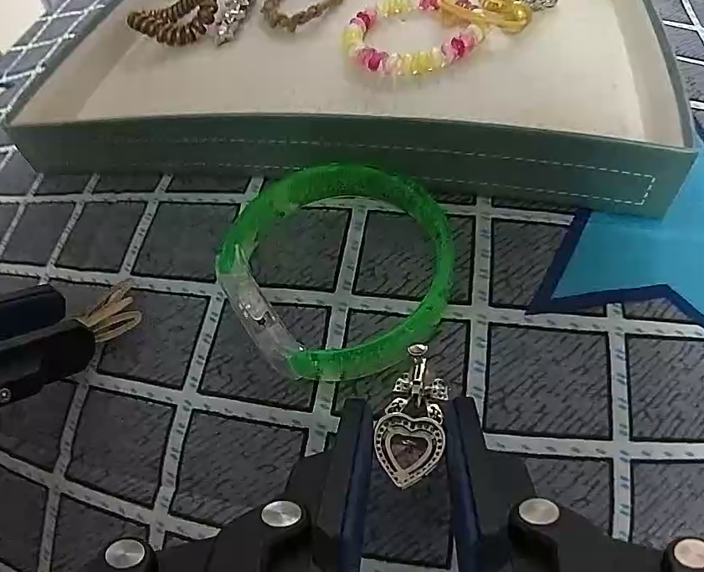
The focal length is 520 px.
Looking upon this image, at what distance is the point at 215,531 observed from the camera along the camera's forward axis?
5.15 inches

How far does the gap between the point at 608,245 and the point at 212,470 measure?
0.479ft

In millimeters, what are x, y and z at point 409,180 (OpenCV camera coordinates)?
(19, -36, 170)

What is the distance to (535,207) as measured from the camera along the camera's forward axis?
0.170 meters

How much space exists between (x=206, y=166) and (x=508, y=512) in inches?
6.64

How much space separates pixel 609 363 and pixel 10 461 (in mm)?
207

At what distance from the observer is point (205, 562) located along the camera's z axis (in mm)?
70

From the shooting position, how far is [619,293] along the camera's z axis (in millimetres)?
149

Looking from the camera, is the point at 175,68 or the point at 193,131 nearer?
the point at 193,131

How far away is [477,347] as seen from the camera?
5.84 inches

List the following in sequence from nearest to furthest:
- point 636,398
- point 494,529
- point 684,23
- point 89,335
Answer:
point 494,529, point 636,398, point 89,335, point 684,23

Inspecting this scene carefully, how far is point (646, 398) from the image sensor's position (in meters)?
0.131

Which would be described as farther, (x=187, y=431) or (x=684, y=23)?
(x=684, y=23)

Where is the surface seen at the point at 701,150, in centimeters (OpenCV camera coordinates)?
(14.4, -5.8, 17.4)

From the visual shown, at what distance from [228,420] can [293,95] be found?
141 millimetres

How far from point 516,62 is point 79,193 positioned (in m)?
0.209

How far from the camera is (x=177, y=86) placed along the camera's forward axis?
23.6 cm

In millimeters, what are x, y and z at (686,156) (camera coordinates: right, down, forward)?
(102, -41, 131)

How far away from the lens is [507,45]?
0.713ft

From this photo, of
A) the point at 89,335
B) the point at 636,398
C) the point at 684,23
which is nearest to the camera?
the point at 636,398

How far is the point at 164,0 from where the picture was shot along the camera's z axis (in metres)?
0.292

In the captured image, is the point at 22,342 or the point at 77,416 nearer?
the point at 22,342

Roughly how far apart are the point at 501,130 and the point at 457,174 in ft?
0.085
